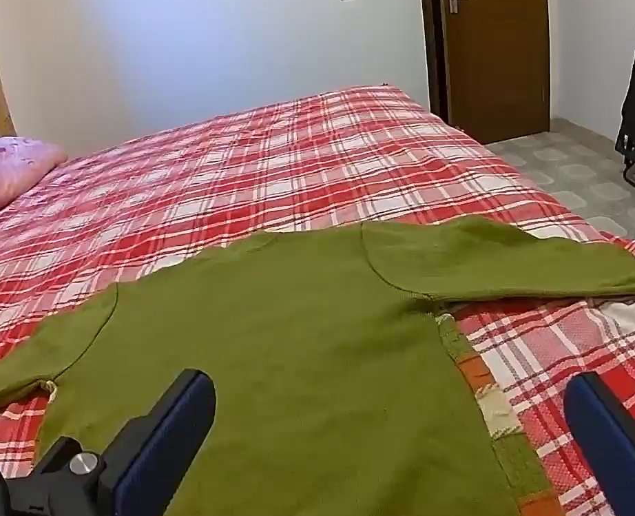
Distance between the surface at [47, 89] and the surface at [441, 515] please
[A] 2.78 m
[B] 1.33 m
[C] 0.63 m
Answer: A
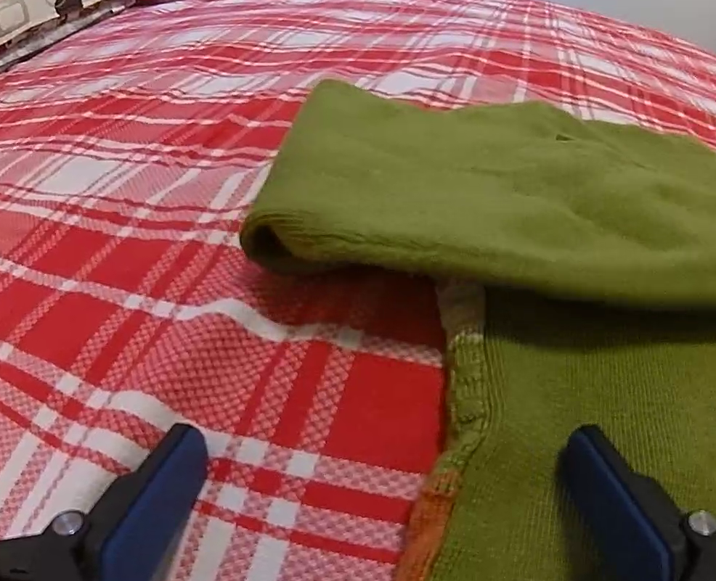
Distance between the surface at [242, 350] and the surface at [591, 566] please
[A] 0.06 m
[B] 0.11 m
Answer: B
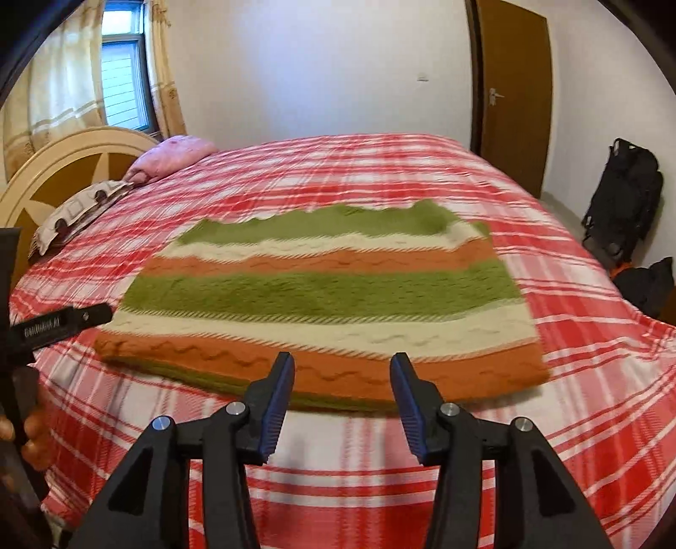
Distance between the surface at [370, 368] and the surface at [224, 133] please
[A] 1.58 m
[B] 2.58 m
Answer: B
